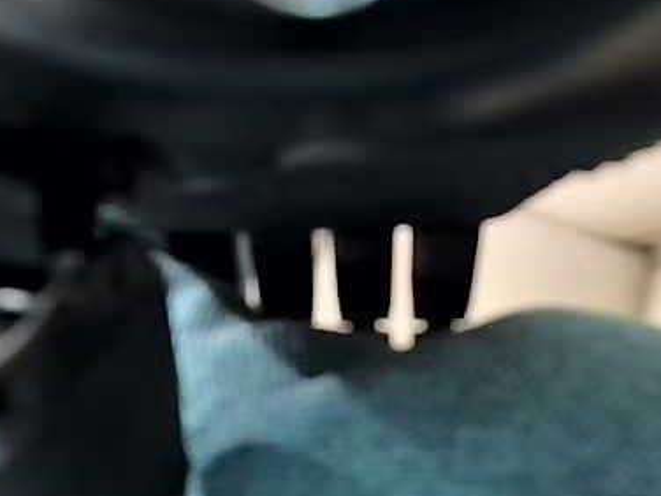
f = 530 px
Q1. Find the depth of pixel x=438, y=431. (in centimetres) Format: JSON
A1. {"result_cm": 9}

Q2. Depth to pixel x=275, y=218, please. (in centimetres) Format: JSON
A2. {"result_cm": 8}

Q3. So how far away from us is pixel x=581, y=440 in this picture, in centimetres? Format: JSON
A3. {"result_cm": 9}

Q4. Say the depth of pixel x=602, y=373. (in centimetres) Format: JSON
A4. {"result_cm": 9}

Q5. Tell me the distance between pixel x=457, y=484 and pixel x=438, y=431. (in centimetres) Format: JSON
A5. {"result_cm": 1}

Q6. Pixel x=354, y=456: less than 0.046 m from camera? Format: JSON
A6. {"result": false}

